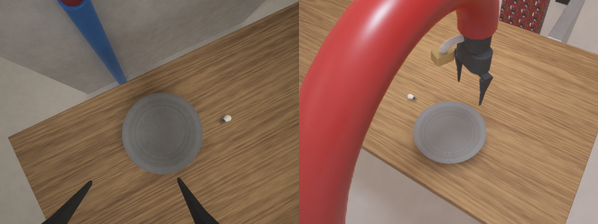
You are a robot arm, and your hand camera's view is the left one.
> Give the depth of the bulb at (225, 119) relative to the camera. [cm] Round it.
Approximately 38 cm
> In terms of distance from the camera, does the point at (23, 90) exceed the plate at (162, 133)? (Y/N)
Y
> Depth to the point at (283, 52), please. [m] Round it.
Approximately 0.42 m
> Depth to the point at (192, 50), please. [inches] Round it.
Approximately 52 in
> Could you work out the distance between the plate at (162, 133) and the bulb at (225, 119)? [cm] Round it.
Approximately 19 cm
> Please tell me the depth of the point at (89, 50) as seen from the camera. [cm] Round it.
Approximately 68 cm
